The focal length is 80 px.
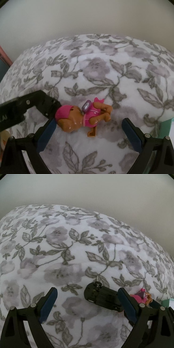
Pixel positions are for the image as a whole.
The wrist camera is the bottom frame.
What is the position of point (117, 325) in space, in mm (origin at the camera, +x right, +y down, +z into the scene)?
(61, 125, 115)

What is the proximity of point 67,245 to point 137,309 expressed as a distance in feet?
0.61

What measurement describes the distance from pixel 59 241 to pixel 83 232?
73 mm

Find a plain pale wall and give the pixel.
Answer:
[100, 194]

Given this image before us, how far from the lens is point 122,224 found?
0.959 feet

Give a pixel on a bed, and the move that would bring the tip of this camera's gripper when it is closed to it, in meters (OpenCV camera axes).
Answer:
(63, 249), offset (-0.054, -0.070, 0.056)

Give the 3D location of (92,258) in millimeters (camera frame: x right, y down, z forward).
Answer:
(13, -7, 183)

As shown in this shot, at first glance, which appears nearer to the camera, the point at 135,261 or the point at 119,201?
the point at 135,261

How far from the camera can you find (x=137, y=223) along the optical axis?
302 millimetres

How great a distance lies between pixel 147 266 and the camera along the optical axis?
0.655 feet

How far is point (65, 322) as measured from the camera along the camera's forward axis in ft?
0.36

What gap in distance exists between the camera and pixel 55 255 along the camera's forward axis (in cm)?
17.3

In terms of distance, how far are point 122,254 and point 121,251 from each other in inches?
0.41

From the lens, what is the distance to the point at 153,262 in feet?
0.71

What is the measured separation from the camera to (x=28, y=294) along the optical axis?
0.391 feet

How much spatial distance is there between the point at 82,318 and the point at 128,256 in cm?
18.7

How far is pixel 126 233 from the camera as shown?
261 millimetres

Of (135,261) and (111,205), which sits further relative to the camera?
(111,205)

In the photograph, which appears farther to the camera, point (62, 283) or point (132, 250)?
point (132, 250)
